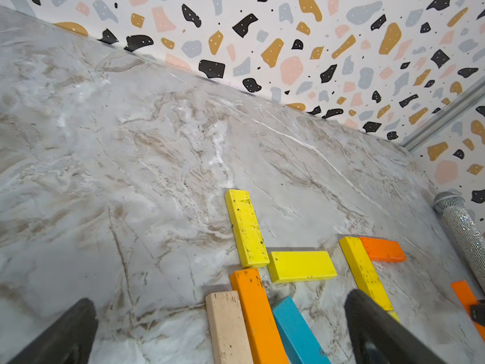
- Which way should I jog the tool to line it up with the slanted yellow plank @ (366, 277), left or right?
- Right.
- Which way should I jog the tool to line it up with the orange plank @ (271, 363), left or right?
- Right.
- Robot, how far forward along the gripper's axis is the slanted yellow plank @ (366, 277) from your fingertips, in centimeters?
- About 15.6 centimeters.
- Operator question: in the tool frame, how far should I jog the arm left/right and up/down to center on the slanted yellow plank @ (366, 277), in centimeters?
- Right: 20.0 centimeters; down: 16.4 centimeters.
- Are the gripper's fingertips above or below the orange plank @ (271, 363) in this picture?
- Above.
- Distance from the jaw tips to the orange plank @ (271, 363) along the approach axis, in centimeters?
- About 5.1 centimeters.
